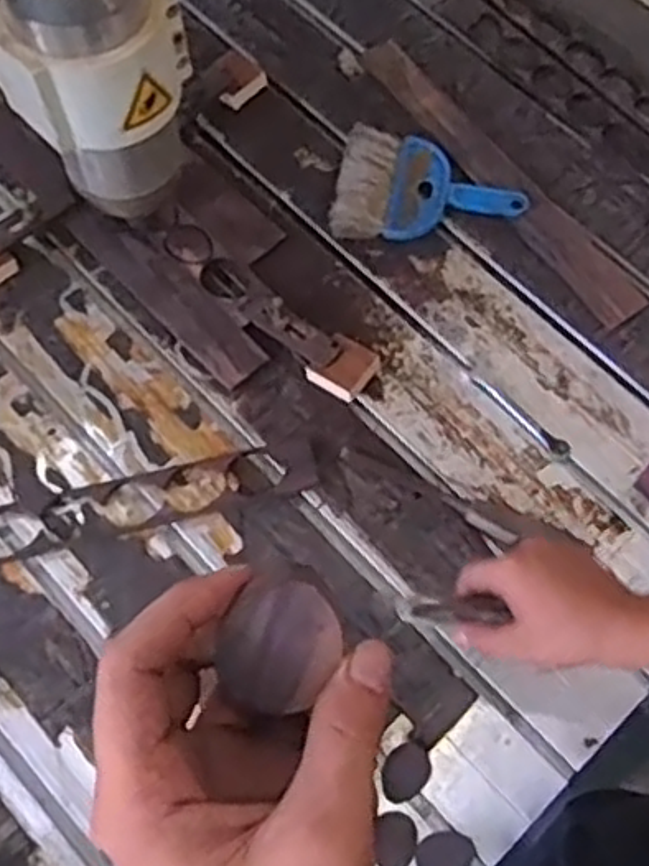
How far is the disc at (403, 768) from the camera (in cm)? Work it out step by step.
Opposite edges: (406, 742), (406, 801)
Real size across the view ≈ 4.6 cm
Apparent size = 801 - 742 = 59 px
Focal length ≈ 940 px
Distance from the camera = focal length · real size / apparent size = 940 · 4.6 / 59 = 73.3 cm
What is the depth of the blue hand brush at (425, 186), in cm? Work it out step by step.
Opposite edges: (339, 167), (527, 210)
Real size across the view ≈ 19.4 cm
Apparent size = √((527 - 339)² + (210 - 167)²) = 193 px
Distance from the camera = focal length · real size / apparent size = 940 · 19.4 / 193 = 94.5 cm
